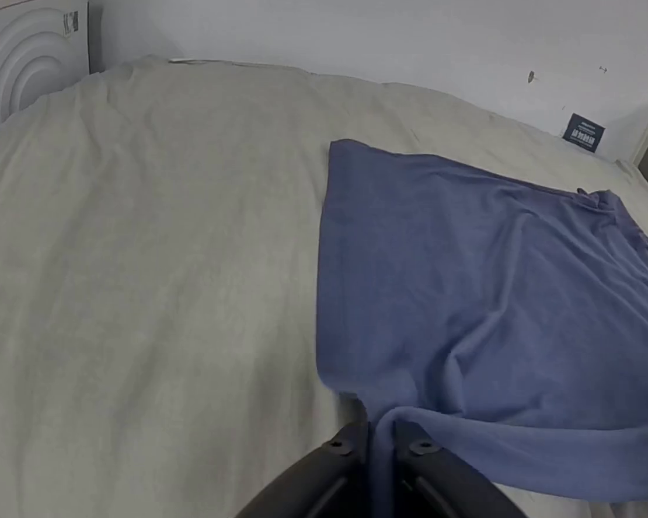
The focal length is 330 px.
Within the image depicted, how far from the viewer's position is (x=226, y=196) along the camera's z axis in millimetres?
343

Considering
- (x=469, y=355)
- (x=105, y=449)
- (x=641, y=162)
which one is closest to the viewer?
(x=105, y=449)

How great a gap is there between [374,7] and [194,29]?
0.611 metres

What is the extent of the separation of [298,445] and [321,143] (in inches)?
15.73

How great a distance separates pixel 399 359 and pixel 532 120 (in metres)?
1.177

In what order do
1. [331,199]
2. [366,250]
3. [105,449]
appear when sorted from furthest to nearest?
[331,199] > [366,250] > [105,449]

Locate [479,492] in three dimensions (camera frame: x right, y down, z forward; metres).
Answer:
(0.034, 0.054, 0.057)

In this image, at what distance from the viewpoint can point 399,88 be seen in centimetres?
89.3

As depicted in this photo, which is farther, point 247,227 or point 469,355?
point 247,227

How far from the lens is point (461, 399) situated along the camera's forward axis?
0.656 ft

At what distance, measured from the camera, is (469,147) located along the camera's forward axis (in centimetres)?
57.9

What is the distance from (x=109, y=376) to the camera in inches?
7.44

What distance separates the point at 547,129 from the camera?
98.9cm

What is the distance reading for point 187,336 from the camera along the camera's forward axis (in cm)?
22.0

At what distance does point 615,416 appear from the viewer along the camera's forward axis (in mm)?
189

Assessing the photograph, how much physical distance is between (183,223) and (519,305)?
1.087 feet

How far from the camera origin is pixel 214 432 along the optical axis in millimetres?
176

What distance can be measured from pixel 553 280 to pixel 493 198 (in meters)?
0.150

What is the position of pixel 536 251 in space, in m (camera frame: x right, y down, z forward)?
(0.250, -0.012, 0.341)

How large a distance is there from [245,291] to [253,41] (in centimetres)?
104.6

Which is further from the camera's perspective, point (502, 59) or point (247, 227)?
point (502, 59)

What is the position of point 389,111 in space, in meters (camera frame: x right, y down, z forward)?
(0.132, -0.320, 0.662)

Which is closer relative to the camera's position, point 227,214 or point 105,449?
point 105,449
